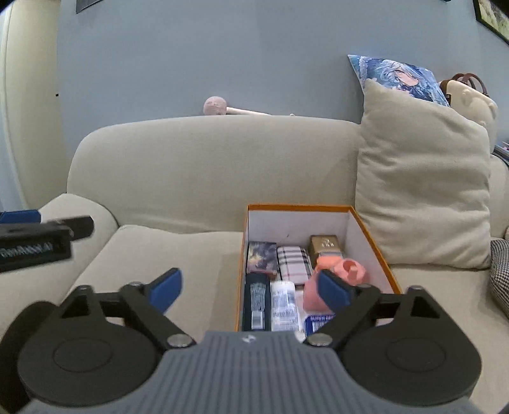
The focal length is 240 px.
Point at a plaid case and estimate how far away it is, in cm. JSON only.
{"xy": [293, 263], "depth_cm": 45.8}
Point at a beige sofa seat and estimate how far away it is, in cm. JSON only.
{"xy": [178, 255], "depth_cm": 52.5}
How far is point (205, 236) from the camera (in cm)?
58.0
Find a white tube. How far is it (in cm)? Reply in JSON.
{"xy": [284, 303], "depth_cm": 36.4}
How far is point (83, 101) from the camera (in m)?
0.729
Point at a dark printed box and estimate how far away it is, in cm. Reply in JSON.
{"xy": [261, 256], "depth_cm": 47.4}
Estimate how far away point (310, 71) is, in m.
0.629
